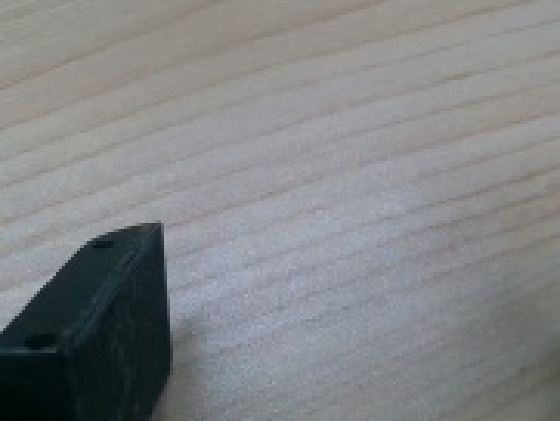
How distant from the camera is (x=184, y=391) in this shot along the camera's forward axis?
103 mm

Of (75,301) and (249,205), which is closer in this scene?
(75,301)

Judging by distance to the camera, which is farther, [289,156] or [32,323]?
[289,156]

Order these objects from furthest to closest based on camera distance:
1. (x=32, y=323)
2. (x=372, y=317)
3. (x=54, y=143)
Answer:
(x=54, y=143) > (x=372, y=317) > (x=32, y=323)

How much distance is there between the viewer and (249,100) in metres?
0.133

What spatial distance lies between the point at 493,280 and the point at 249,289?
4.1 cm

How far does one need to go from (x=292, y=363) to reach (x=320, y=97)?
0.180ft

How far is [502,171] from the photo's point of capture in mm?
123

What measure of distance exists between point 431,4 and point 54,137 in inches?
3.31

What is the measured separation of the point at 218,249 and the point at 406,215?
34 millimetres

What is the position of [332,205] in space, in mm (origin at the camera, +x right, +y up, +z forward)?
(10, 1, 120)

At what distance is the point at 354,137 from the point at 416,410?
0.053 m

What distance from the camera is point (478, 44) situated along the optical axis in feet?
0.460

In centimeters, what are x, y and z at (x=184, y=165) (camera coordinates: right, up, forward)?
(-1.8, 0.8, 12.5)

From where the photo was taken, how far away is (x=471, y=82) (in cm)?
13.5

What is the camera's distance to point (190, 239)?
0.117 meters

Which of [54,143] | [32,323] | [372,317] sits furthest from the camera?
[54,143]

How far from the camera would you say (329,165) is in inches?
4.91

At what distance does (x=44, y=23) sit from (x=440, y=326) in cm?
10.3

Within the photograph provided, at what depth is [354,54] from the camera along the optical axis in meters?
0.140

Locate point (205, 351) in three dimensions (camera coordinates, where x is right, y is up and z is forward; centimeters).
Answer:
(-1.2, -2.2, 10.6)

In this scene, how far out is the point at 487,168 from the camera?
0.123 meters
